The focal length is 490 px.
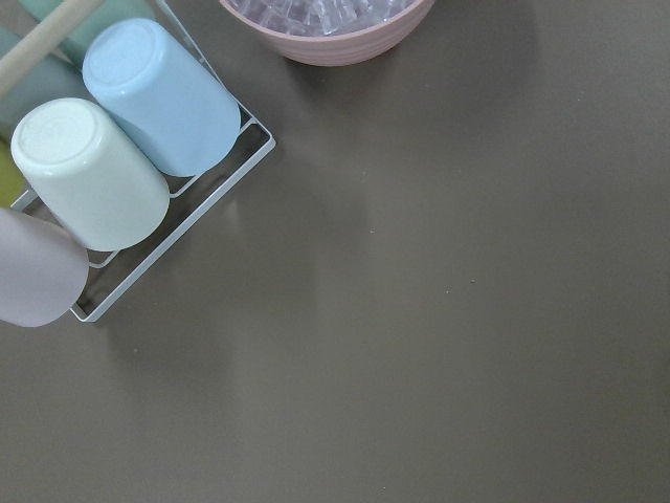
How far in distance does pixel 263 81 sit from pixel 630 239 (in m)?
0.334

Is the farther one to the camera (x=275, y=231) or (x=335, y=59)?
(x=275, y=231)

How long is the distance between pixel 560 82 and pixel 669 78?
0.283 ft

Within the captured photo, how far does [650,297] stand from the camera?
1.215 ft

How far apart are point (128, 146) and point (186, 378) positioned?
19.7 centimetres

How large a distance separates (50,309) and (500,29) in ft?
1.368

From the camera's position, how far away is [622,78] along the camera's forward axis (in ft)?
1.316

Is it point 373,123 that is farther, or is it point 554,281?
point 373,123

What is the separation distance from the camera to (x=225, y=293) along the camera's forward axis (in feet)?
1.344

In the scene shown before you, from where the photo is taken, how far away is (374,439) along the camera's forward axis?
376mm

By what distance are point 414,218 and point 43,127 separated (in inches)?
10.48

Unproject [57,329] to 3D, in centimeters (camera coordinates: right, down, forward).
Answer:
(-24.1, 6.5, 42.2)

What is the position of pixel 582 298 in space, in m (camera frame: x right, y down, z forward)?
(0.191, 0.034, 0.376)

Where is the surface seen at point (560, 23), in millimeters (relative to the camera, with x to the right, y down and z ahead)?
(193, -197, 415)

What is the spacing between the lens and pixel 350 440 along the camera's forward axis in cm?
37.8

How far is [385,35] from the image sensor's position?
0.348 m

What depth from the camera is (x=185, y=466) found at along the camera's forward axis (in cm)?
38.9

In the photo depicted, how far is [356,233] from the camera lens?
405 millimetres

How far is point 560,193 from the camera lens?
0.391 metres

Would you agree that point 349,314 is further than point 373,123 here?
No

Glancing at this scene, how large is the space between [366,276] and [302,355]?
8.3 centimetres
